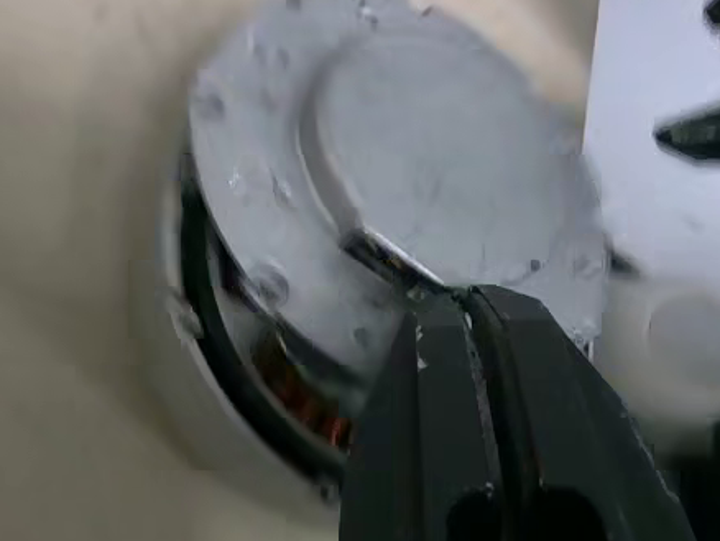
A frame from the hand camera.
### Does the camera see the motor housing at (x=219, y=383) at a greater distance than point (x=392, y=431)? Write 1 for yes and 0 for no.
1

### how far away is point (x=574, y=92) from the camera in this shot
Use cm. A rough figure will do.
21 cm

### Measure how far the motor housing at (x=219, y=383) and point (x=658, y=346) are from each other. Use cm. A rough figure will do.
25 cm

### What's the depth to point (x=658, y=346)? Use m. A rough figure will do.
0.29 m

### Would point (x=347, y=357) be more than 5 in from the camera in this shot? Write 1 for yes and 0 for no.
0

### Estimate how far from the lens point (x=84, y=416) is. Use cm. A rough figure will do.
11 cm

